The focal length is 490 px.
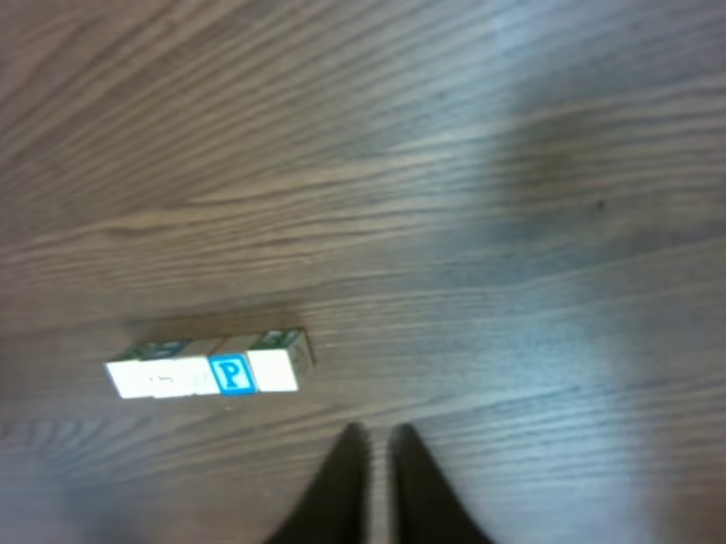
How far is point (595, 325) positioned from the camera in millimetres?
274

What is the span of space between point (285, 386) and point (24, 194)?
0.805 ft

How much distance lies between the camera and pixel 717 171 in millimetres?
229

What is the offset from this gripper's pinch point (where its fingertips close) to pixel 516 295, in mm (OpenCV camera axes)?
(86, -21, 187)

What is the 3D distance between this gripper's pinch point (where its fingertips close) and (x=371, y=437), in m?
0.270

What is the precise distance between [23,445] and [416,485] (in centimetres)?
55.5

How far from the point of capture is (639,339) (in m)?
0.269

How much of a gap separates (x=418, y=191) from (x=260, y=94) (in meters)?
0.108

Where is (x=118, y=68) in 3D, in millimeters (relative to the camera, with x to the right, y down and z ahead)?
(-152, -127, 308)

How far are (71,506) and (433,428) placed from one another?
402mm

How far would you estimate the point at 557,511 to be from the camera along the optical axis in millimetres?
326

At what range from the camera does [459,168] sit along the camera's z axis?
267 millimetres

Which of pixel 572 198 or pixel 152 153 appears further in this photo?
pixel 152 153

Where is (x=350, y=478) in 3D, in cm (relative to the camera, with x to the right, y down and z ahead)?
(-0.2, 3.0, 7.0)

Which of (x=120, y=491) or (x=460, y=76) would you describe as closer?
(x=460, y=76)

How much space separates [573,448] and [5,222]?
44.4 cm

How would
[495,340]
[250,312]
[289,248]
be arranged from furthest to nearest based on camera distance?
[250,312] → [289,248] → [495,340]

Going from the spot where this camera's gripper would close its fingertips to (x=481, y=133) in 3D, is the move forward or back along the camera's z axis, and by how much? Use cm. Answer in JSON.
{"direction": "forward", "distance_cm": 16.2}

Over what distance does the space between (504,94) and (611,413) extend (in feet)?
0.645

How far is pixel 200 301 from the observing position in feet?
1.161

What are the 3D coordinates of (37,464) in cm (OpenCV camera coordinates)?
(-32.2, 19.1, 49.1)

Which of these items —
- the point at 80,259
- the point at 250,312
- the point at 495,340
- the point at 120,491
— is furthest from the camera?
the point at 120,491

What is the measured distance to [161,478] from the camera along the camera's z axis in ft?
1.442

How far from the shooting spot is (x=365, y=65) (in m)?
0.262

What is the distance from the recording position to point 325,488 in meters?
0.067

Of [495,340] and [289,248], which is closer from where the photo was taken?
[495,340]

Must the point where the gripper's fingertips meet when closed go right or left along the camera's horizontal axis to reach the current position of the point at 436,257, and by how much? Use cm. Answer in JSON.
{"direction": "right", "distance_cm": 4.1}
